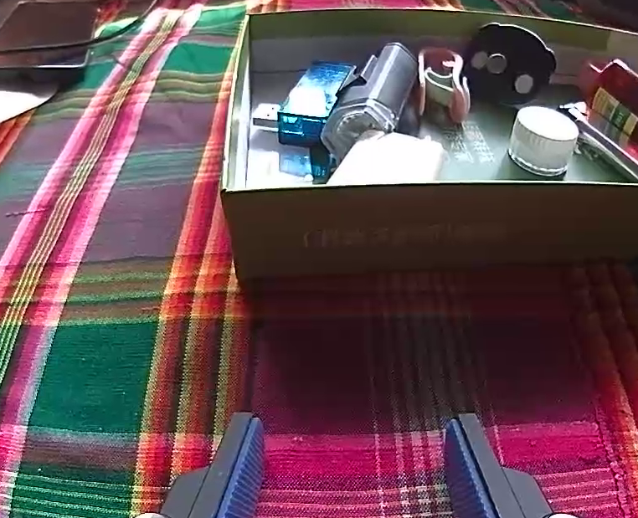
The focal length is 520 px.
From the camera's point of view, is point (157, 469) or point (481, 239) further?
point (481, 239)

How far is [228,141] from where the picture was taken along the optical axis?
15.2 centimetres

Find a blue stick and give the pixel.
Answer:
(307,104)

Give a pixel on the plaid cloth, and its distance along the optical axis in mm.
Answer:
(18, 363), 141 mm

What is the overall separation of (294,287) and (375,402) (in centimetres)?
4.5

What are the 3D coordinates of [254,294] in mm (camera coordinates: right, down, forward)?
(-20, 11, 157)

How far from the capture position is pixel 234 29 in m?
0.303

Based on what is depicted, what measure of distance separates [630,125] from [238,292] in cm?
18.7

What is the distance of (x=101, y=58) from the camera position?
11.52 inches

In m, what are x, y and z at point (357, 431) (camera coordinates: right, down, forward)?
(0.010, 0.044, 0.126)

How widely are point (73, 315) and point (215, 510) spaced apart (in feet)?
0.326

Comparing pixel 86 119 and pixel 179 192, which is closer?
pixel 179 192

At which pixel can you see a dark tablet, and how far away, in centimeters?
[39,41], 28.0 centimeters

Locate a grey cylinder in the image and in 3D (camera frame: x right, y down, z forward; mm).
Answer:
(374, 100), at (20, -58, 182)

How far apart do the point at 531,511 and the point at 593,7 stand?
0.428 m

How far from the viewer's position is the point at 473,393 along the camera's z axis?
132 millimetres

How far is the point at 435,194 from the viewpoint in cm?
13.8

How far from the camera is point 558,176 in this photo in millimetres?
196

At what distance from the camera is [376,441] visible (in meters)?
0.124

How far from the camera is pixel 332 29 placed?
0.791 ft

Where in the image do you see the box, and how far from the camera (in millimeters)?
(521, 229), 150 millimeters

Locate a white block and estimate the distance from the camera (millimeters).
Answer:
(391, 162), 165 millimeters

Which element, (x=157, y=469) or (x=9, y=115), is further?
(x=9, y=115)
